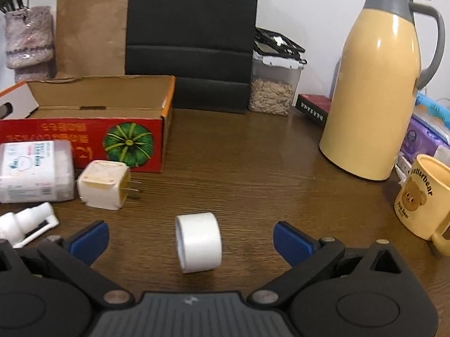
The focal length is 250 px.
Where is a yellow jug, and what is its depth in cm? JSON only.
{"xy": [374, 87], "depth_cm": 26.6}
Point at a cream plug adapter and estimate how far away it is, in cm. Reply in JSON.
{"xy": [105, 184], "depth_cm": 22.5}
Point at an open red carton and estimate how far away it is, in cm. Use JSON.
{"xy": [66, 135], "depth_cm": 26.9}
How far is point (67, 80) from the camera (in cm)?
45.2
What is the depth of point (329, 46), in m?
0.524
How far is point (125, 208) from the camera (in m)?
0.246
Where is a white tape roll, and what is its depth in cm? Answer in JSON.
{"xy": [198, 242], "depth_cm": 16.5}
